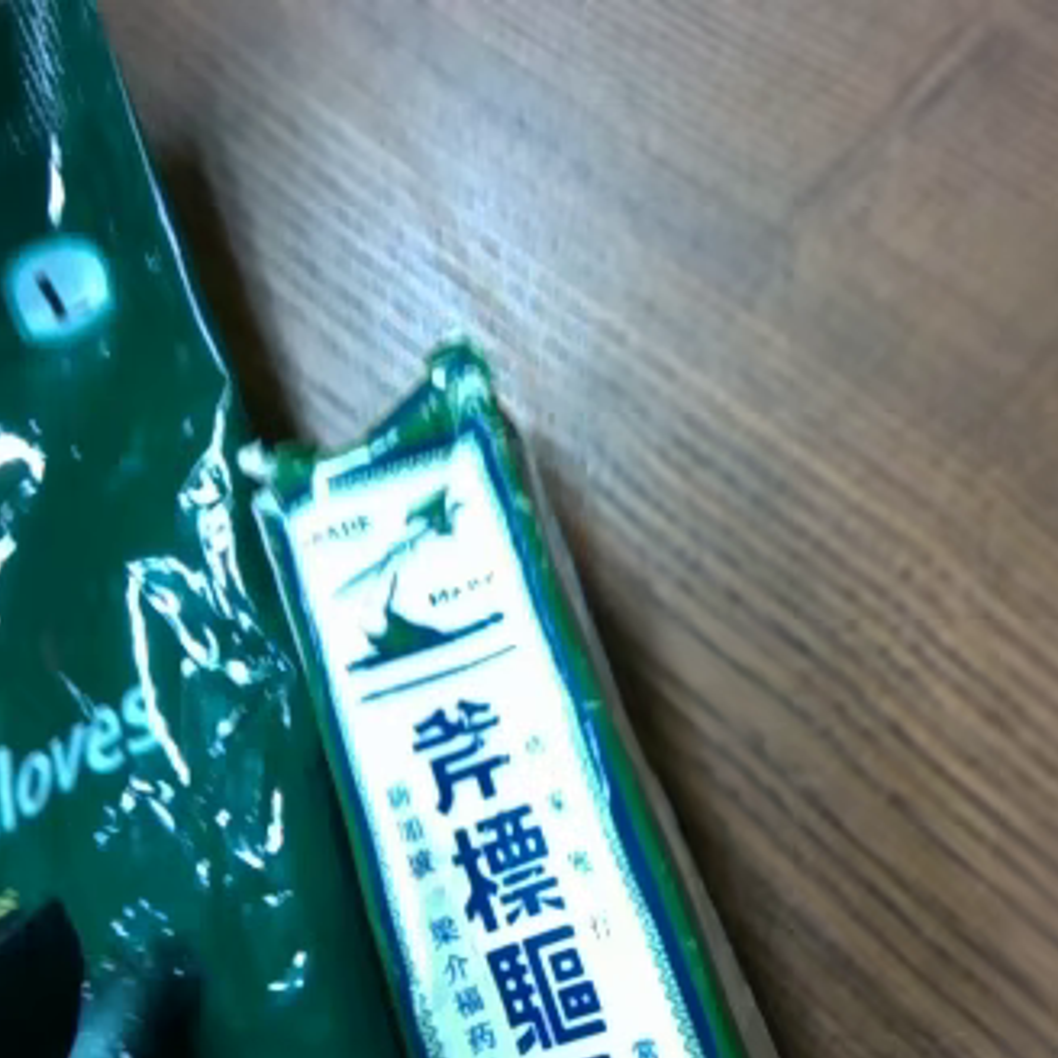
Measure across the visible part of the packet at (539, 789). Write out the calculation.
Real span ≈ 2.8 cm
Endpoints: (362, 864), (635, 749)
Span in pixels = sqrt((635 - 362)^2 + (864 - 749)^2) = 296 px
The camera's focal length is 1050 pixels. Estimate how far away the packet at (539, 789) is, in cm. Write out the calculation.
Depth = focal length * real span / span in pixels = 1050 * 2.8 / 296 = 9.9 cm
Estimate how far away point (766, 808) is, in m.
0.12
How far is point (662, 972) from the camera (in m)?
0.09
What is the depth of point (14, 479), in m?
0.13
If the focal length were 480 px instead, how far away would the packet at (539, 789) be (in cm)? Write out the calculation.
Depth = focal length * real span / span in pixels = 480 * 2.8 / 296 = 4.5 cm
